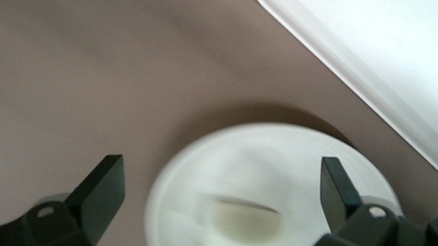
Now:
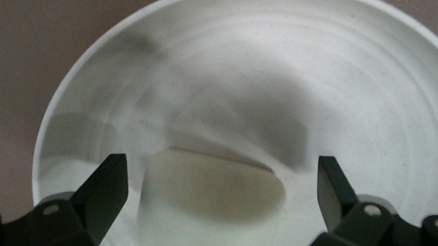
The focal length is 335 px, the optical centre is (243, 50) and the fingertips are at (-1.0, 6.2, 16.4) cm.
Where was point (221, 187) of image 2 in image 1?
[247, 223]
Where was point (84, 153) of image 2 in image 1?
[174, 209]
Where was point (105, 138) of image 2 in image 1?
[183, 199]
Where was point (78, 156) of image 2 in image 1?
[172, 210]
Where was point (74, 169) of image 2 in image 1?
[171, 216]
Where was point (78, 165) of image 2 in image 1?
[172, 214]
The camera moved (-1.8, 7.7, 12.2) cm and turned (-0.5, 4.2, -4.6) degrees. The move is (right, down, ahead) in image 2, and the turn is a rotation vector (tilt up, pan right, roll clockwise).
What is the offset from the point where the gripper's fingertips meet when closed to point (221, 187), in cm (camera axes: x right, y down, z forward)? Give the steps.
In image 1: (247, 223)
Lens distortion: small
Corrected for the turn = (247, 223) rotated by (0.5, -4.2, 4.6) degrees = (209, 219)
Parallax in y = 219 - 187 = 32 px
Pixels from centre = 219 - 50 = 169 px
Depth = (focal length · move down - pixels from centre · move ahead) / parallax = (335 · 7.7 - 169 · 12.2) / 32 = (2579.5 - 2061.8) / 32 = 517.7 / 32 = 16.2 cm
Right of the camera = (x - centre x) · depth / focal length = (221 - 243) · 16.2 / 335 = -1.1 cm
Down from the camera = (y - centre y) · depth / focal length = (187 - 50) · 16.2 / 335 = 6.6 cm
Offset = (right, down, depth) - fingertips = (-1.1, 6.6, 16.2) - (-1.0, 6.2, 16.4) = (-0.1, 0.4, -0.2) cm
Between the fingers? yes
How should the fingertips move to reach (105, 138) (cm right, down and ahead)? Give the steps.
In image 1: (183, 199)
Lens distortion: small
Corrected for the turn = (183, 199) rotated by (0.5, -4.2, 4.6) degrees = (146, 192)
Parallax in y = 192 - 138 = 54 px
Pixels from centre = 192 - 50 = 142 px
Depth = (focal length · move down - pixels from centre · move ahead) / parallax = (335 · 7.7 - 142 · 12.2) / 54 = (2579.5 - 1732.4) / 54 = 847.1 / 54 = 15.7 cm
Right of the camera = (x - centre x) · depth / focal length = (105 - 243) · 15.7 / 335 = -6.5 cm
Down from the camera = (y - centre y) · depth / focal length = (138 - 50) · 15.7 / 335 = 4.1 cm
Offset = (right, down, depth) - fingertips = (-6.5, 4.1, 15.7) - (-1.0, 6.2, 16.4) = (-5.5, -2.1, -0.7) cm
Between the fingers? no
